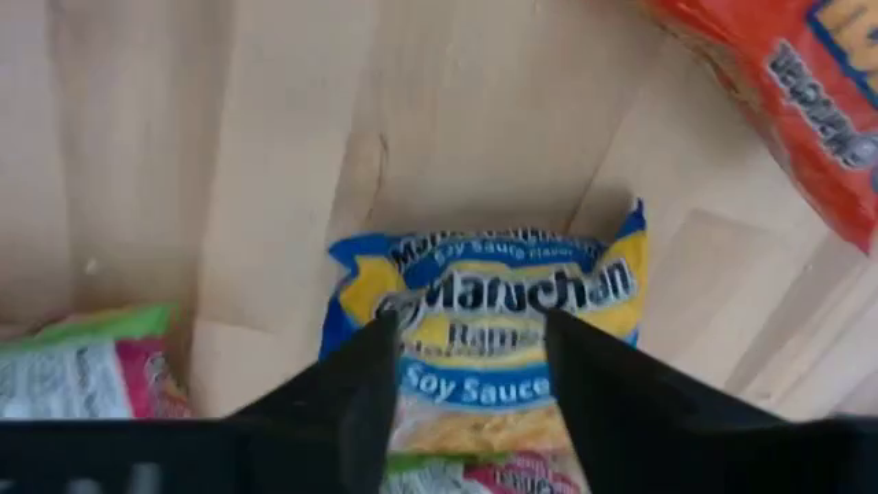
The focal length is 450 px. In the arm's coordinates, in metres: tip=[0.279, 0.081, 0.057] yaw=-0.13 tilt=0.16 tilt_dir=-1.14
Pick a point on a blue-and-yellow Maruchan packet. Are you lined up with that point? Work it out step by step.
Blue-and-yellow Maruchan packet: pixel (471, 286)
Going straight down, the gripper lands at: (460, 253)
Error right in the picture ≈ 0.002 m
Error up in the picture ≈ -0.007 m
Picture right, in the arm's axes = (cos(yaw), sin(yaw)) = (cos(-0.13), sin(-0.13)) = (0.992, -0.130)
Picture up, in the arm's axes = (-sin(yaw), cos(yaw)) = (0.130, 0.992)
Move = error right · picture right + error up · picture up = 0.002 · (0.992, -0.130) + (-0.007) · (0.130, 0.992) = (0.001, -0.007) m
New position = tip + move = (0.279, 0.081) + (0.001, -0.007) = (0.280, 0.074) m
Distance to move = √(0.001² + (-0.007)²) = 0.007 m
Lined up (within 0.02 m)? 0.007 < 0.02, so yes
